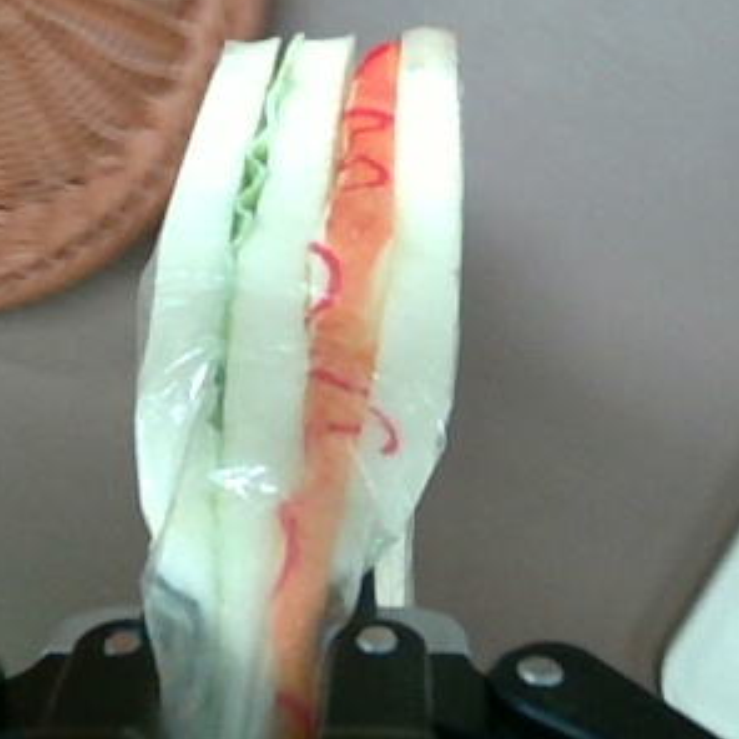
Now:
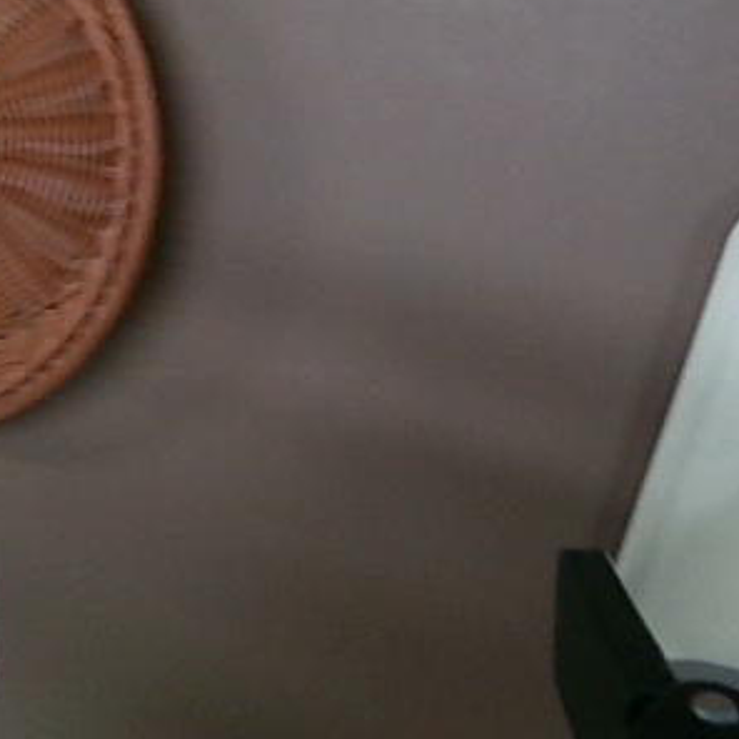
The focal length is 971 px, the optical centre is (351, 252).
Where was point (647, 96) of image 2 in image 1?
out of view
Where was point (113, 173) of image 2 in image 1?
[184, 29]
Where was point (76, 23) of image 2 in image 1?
out of view
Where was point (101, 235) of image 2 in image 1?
[155, 104]
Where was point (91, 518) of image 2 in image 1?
[78, 442]
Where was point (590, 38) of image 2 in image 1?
out of view
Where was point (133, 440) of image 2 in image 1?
hidden
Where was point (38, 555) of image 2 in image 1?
[6, 476]
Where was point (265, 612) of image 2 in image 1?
hidden
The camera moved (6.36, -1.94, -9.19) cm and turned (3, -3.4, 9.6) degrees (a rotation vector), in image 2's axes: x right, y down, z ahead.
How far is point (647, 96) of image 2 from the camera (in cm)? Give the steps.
Same point in image 1: out of view, so can't triangulate
Depth by eye ~ 45.4 cm
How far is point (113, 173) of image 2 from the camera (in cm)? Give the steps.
Same point in image 1: (184, 29)
Lens distortion: small
With the camera's turn undone = (184, 29) rotated by (-3, 3.4, -9.6) degrees = (214, 109)
Parallax in x = 214 - 113 = 101 px
Pixels from centre = 214 - 351 = -137 px
Depth = (focal length * move right - pixels from centre * move ahead) / parallax = (971 * 6.36 - (-137) * (-9.19)) / 101 = (6175.56 - 1259.03) / 101 = 4916.53 / 101 = 48.7 cm
